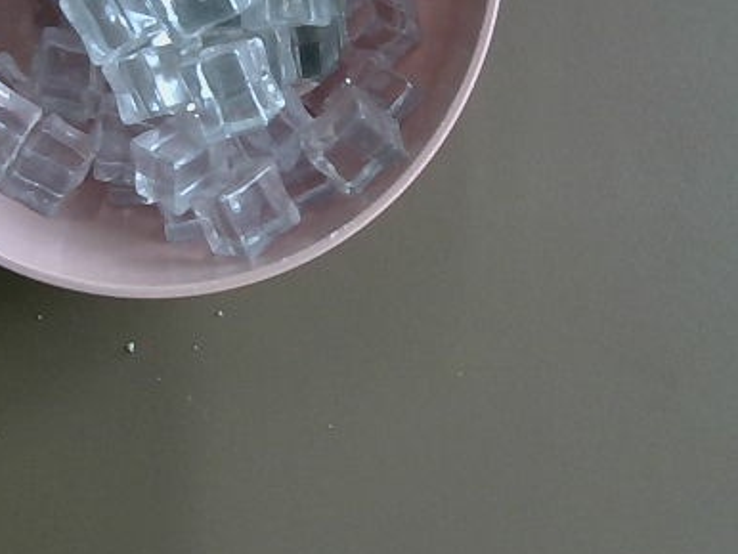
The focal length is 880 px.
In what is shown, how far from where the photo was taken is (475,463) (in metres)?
0.36

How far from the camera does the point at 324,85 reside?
27.5 cm

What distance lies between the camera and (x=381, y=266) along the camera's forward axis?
1.142ft

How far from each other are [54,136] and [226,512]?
165 millimetres

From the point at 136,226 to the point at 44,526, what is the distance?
0.454 ft

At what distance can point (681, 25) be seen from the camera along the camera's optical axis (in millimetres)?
344

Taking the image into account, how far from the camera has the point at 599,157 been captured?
34.7 cm

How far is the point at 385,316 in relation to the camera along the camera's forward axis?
13.79 inches

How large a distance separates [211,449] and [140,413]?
31mm

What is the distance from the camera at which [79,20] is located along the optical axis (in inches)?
9.87

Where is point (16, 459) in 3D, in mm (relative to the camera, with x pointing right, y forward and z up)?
(-140, 349, -72)

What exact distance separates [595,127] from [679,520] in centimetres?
15.9

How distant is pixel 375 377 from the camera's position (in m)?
0.35

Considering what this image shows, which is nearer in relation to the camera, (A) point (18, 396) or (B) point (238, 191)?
(B) point (238, 191)

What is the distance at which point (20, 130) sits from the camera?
273mm

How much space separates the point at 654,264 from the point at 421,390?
10.3cm

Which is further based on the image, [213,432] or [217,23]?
[213,432]

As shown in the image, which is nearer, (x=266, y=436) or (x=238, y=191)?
(x=238, y=191)

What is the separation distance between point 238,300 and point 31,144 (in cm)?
10.5

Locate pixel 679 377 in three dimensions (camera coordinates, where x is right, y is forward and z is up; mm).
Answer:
(121, 358, -39)

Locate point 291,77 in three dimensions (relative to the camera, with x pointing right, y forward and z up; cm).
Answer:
(-2.3, 26.1, 6.0)
